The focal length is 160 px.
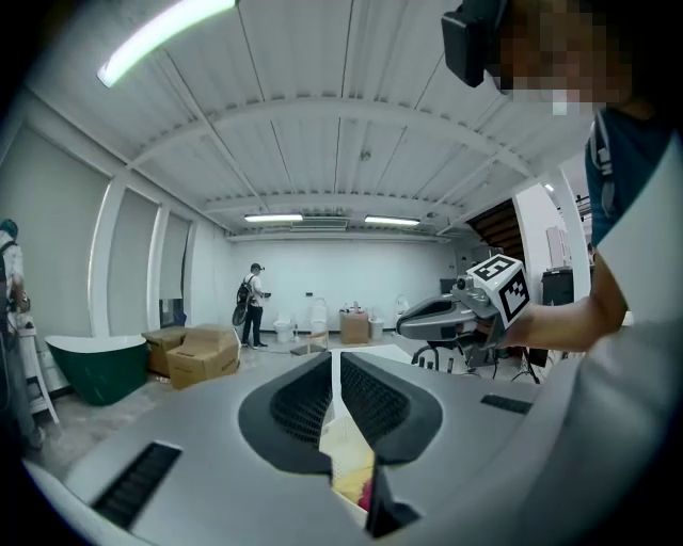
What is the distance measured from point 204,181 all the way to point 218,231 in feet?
5.751

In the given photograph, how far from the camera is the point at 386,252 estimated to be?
4.514m

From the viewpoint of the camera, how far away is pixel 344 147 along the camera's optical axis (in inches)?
68.59

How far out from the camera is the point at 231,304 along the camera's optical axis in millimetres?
4059

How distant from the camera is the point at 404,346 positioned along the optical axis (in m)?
3.251

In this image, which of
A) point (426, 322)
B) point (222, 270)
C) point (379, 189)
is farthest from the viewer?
point (222, 270)

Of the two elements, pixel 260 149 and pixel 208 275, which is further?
pixel 208 275

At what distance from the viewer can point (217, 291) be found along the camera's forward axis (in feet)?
11.429

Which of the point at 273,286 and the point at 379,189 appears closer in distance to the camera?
the point at 379,189

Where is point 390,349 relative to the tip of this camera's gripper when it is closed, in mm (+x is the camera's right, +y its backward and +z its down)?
(565, -1514, 782)

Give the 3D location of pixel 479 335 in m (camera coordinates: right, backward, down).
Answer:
(0.213, -0.187, 0.094)

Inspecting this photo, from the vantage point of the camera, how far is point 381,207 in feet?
9.837

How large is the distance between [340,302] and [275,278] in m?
1.865

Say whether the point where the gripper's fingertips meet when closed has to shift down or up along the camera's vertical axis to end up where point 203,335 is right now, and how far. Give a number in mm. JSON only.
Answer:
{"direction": "down", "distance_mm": 768}

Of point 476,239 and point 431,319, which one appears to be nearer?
point 431,319

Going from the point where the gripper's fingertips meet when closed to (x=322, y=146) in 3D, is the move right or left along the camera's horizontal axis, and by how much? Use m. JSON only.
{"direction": "left", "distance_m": 0.194}

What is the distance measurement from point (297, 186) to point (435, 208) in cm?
284.6

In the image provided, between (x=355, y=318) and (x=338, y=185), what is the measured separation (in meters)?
2.785

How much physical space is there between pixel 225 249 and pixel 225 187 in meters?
2.076

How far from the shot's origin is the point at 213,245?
11.081 ft

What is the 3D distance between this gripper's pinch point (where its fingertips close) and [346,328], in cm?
369.8

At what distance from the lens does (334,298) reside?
14.017 ft

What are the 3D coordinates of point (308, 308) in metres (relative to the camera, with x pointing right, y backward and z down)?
(-0.762, -4.190, 0.948)

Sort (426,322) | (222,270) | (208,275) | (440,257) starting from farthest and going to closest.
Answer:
(440,257)
(222,270)
(208,275)
(426,322)

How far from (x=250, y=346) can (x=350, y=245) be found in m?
3.526

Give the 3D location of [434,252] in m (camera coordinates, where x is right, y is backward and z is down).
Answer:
(3.076, -4.636, -0.665)

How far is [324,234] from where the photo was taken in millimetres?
3979
